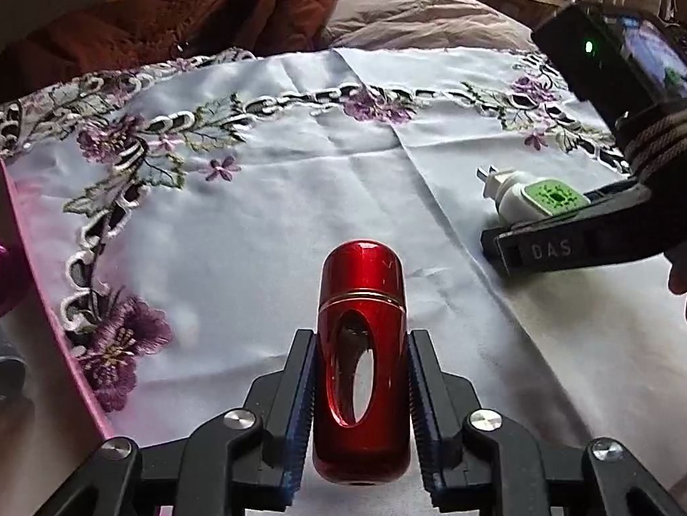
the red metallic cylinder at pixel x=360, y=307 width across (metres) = 0.02
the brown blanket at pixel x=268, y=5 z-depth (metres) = 0.56
